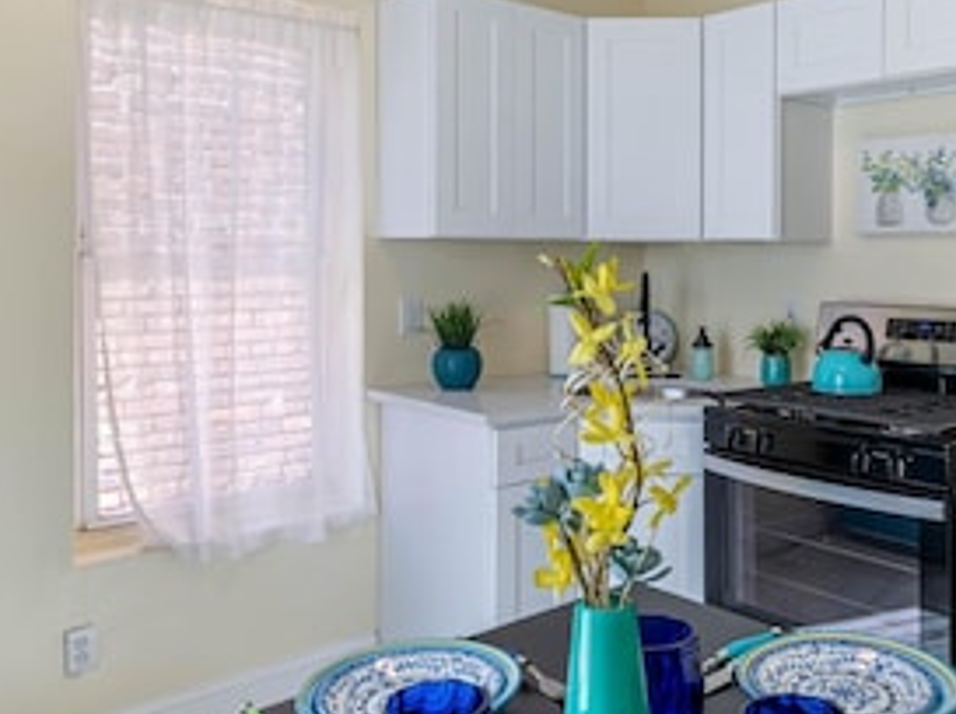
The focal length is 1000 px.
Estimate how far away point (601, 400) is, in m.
0.87
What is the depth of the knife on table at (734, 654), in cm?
125.1
